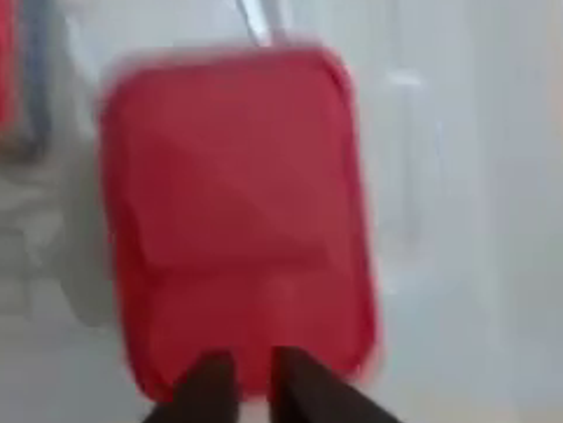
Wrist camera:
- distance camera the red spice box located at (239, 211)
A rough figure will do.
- About 13 cm
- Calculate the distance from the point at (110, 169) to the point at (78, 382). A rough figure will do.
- About 11 cm
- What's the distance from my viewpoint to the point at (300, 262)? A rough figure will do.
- About 14 cm
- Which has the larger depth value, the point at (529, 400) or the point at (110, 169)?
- The point at (529, 400)
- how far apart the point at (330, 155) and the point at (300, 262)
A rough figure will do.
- About 2 cm
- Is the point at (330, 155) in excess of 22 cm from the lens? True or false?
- False
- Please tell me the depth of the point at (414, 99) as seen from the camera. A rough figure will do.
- About 23 cm
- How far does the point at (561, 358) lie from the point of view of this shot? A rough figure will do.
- About 25 cm
